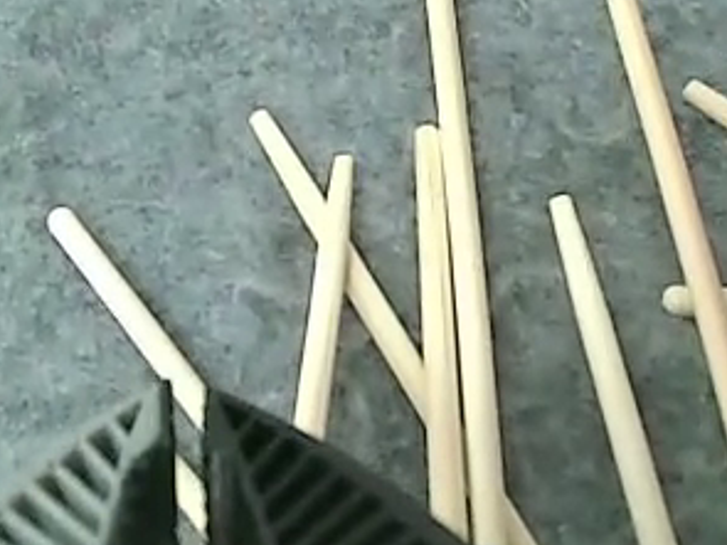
(1) How far does the spot at pixel (328, 289) lie from the point of view of this shot? Tell me briefly.
Solution: Depth: 8.2 in.
(2) In this picture, how far from the camera is the spot at pixel (467, 294)? Tell me briefly.
Solution: Close to 8.3 in.
(3) What's the distance between the spot at pixel (264, 163) and the spot at pixel (33, 188)? Tell me briefly.
Solution: Somewhere around 1.9 in.
(4) Has the spot at pixel (264, 163) got more than 6 in of space between it and the camera?
Solution: Yes
